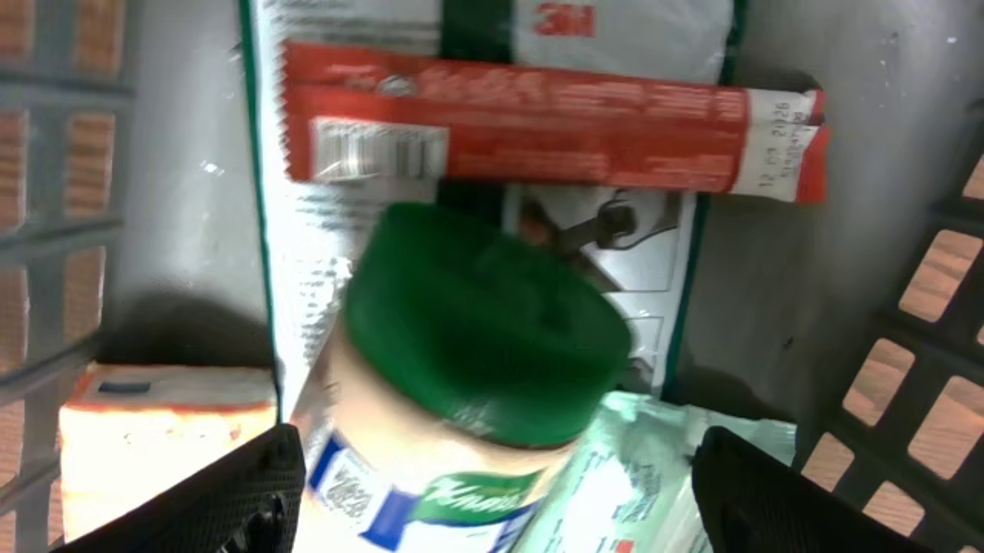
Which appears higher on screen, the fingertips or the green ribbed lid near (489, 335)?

In the frame, the green ribbed lid near (489, 335) appears higher than the fingertips.

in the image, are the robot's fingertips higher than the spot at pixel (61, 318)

No.

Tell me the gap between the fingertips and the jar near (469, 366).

Around 0.02 m, I'd say.

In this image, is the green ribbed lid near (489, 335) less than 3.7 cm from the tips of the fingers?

Yes

